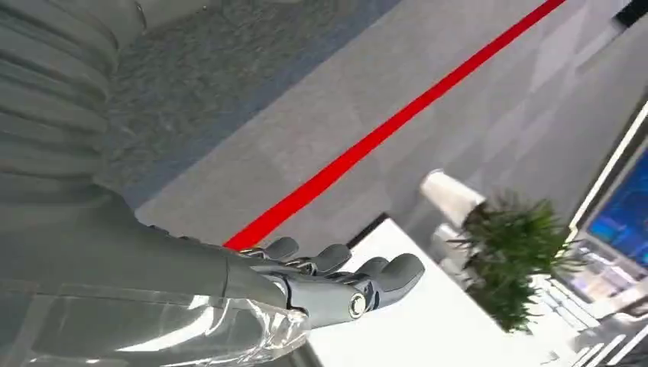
Looking at this photo, would you say the surface at (130, 192) is nearer to the camera than the surface at (368, 251)? Answer: Yes
What is the depth value of the surface at (367, 250)? Answer: Somewhere near 2.53 m.
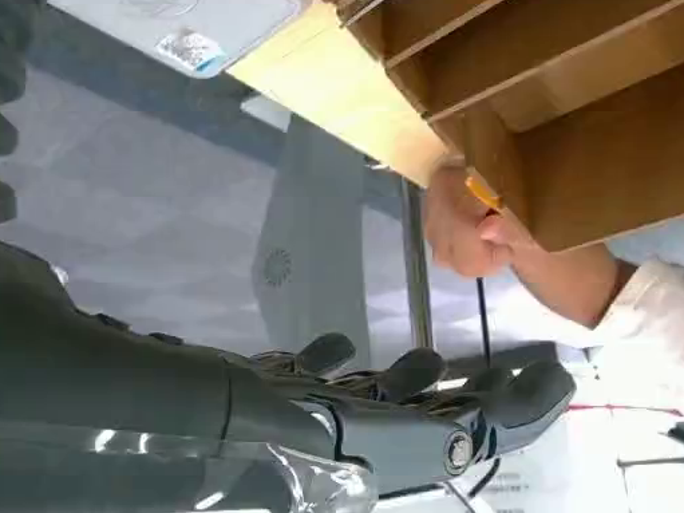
Looking at this photo, would you say the surface at (483, 38) is nearer to the camera than the surface at (607, 72)? Answer: Yes
What is the depth value of the surface at (616, 200)? Answer: Somewhere near 0.23 m.
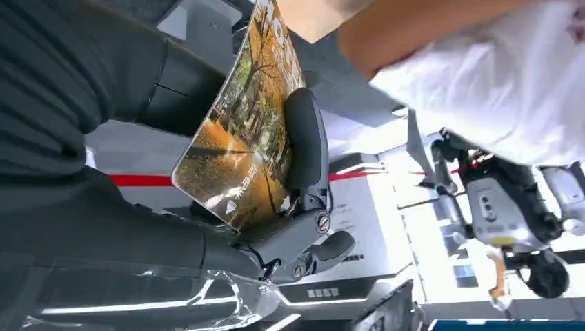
Looking at this photo, would you say the surface at (343, 225) is nearer to the camera than the surface at (528, 172)? Answer: No
What is the depth value of the surface at (337, 16)? Answer: Somewhere near 0.56 m.
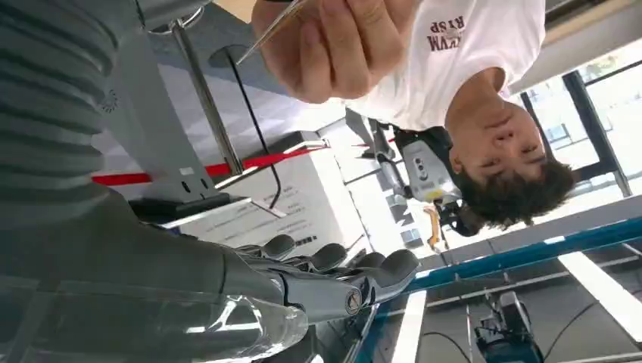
Looking at this photo, would you say the surface at (277, 223) is nearer to the camera than the surface at (155, 165)? Answer: No
What is the depth value of the surface at (373, 168)? Answer: Somewhere near 7.14 m.
